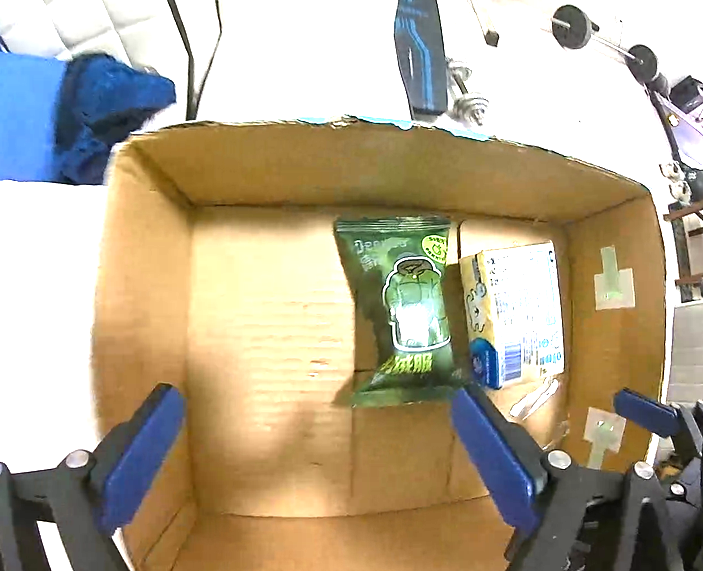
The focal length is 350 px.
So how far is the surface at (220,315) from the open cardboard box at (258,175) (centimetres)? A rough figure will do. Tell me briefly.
Best guess: 10 cm.
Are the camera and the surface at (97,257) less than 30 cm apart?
yes
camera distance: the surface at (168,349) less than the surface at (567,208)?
yes
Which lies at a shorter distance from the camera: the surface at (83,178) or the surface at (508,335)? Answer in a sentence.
It's the surface at (508,335).
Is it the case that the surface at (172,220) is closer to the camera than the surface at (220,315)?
yes
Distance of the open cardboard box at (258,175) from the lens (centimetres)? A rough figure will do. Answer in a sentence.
It's 19 cm away.
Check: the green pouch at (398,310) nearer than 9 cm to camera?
no
